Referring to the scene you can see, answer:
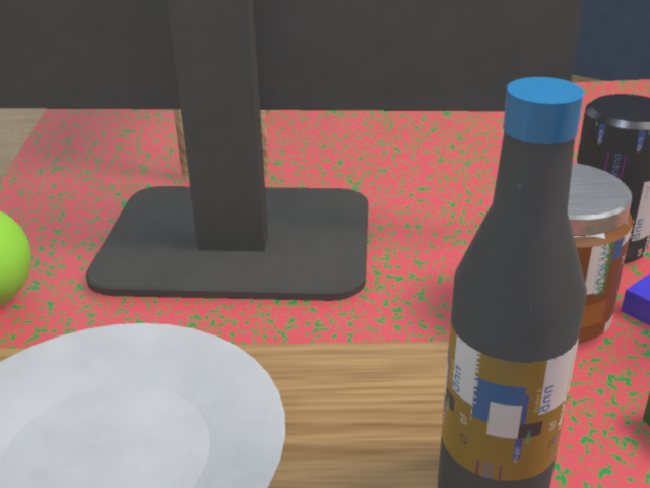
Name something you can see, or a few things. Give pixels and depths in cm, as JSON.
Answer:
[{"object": "monitor", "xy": [223, 116], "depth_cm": 57.4}, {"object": "bottle", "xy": [517, 304], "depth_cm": 33.5}]

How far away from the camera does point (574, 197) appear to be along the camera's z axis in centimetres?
50.5

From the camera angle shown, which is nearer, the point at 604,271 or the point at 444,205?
the point at 604,271

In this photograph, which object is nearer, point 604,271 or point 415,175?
point 604,271

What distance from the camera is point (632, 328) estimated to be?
21.80 inches

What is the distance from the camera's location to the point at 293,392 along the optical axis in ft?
1.65

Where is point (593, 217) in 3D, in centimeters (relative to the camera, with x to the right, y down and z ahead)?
(16.7, -1.7, 48.5)

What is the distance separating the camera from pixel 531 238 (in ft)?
1.08

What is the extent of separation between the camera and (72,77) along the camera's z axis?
594mm

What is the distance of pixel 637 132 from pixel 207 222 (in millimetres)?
330

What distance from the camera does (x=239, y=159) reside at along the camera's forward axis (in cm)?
59.1

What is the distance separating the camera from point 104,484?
1.429 feet

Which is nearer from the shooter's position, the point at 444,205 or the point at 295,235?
the point at 295,235

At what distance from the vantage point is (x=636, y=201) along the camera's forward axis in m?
0.59

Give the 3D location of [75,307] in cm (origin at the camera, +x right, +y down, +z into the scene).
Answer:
(-18.8, 4.8, 58.8)

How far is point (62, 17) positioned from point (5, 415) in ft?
0.94

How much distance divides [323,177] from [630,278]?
302 mm

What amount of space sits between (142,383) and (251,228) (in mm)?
166
